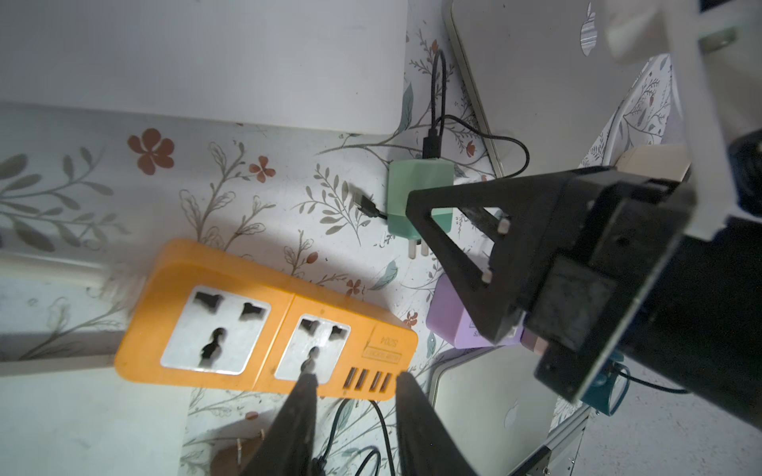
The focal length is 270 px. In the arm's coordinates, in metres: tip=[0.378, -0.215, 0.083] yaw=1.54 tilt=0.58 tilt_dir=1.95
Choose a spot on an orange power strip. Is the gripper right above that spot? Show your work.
Orange power strip: pixel (263, 317)
Spot straight below the gripper: (314, 321)
Offset right in the picture ≈ -0.024 m
Offset up in the picture ≈ 0.009 m
Picture right, in the arm's axes = (cos(yaw), sin(yaw)) = (cos(1.54), sin(1.54)) = (0.031, 1.000)
Picture up, in the arm's axes = (-sin(yaw), cos(yaw)) = (-1.000, 0.031)
Move = offset right · picture right + offset up · picture up = -0.024 · (0.031, 1.000) + 0.009 · (-1.000, 0.031) = (-0.010, -0.024) m
Goal = tip + move = (0.378, -0.215) + (-0.010, -0.024) = (0.368, -0.239) m
Length of the move = √((-0.010)² + (-0.024)²) = 0.026 m
Lined up (within 0.02 m)? 0.026 ≥ 0.02, so no
